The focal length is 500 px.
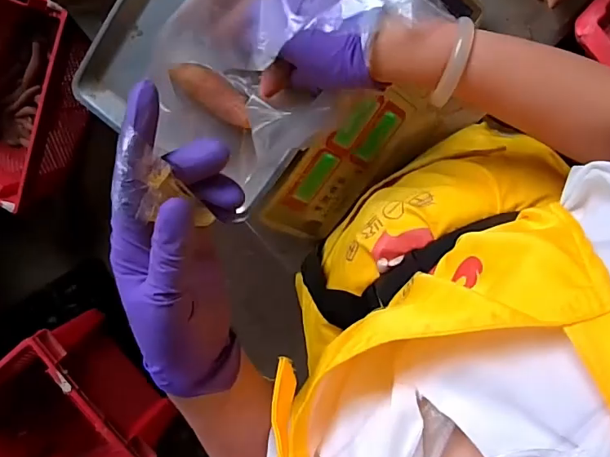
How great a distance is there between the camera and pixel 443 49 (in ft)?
1.070

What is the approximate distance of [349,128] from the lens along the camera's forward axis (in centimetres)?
50.0

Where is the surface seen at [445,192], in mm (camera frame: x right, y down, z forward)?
(113, -26, 392)

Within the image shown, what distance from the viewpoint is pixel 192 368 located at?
0.292 metres

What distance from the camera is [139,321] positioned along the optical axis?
0.900 feet

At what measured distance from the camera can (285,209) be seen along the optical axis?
1.750ft

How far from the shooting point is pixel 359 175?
0.540 m

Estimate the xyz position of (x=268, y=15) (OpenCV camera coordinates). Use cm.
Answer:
(-2.6, -16.2, 36.0)

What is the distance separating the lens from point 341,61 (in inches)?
13.91

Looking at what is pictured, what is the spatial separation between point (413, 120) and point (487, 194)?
16.8 centimetres

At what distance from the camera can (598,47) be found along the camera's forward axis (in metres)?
0.463

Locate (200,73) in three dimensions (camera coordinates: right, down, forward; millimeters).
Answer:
(-98, -147, 453)

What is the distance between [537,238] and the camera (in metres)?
0.248
